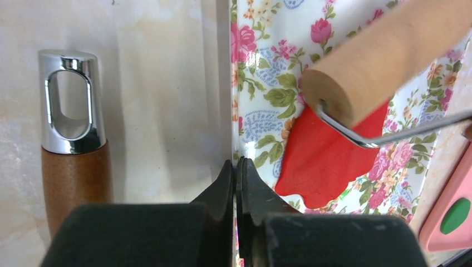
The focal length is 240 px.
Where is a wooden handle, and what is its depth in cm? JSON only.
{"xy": [354, 78], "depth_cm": 11.8}
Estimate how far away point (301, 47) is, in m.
0.14
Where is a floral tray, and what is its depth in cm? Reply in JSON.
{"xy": [287, 31], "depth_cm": 13.5}
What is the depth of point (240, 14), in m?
0.12
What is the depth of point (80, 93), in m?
0.10
